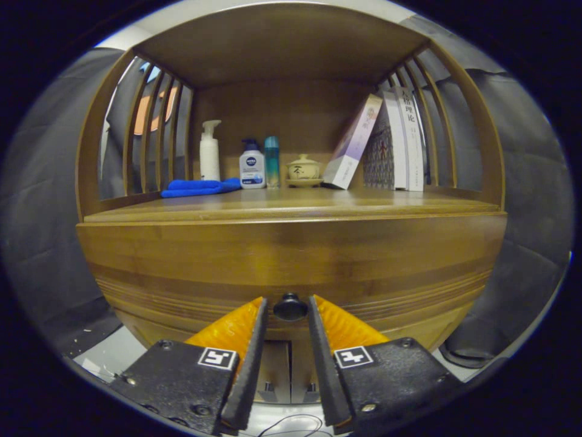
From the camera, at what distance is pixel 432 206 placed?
5.52 inches

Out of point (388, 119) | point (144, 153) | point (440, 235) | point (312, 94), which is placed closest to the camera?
point (440, 235)

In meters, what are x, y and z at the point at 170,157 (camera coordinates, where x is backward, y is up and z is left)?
(-0.355, 0.158, 0.269)

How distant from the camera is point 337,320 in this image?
3.89 inches

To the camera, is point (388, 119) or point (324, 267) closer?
point (324, 267)

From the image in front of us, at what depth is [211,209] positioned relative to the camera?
154 mm

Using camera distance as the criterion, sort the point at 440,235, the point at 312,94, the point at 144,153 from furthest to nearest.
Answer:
the point at 312,94 → the point at 144,153 → the point at 440,235

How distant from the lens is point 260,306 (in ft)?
0.409

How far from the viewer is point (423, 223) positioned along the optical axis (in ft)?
0.444

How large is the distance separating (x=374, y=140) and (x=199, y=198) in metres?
0.378

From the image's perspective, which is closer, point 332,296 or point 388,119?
point 332,296

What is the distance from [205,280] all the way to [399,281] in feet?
0.556

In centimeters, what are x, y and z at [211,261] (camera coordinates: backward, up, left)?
(-14.2, -3.9, 6.3)

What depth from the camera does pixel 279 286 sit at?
14.7 cm

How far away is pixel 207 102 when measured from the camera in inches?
16.41

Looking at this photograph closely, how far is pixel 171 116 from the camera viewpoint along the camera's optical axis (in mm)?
327

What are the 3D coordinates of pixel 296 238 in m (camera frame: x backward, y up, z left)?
(-0.139, -0.017, -0.004)

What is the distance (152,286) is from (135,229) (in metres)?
0.069

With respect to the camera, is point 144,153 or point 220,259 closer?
point 220,259

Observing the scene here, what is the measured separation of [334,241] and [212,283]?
0.107 metres

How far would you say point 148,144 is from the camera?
264mm

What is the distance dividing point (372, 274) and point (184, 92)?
61.4cm

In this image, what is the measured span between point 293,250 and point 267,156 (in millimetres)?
353
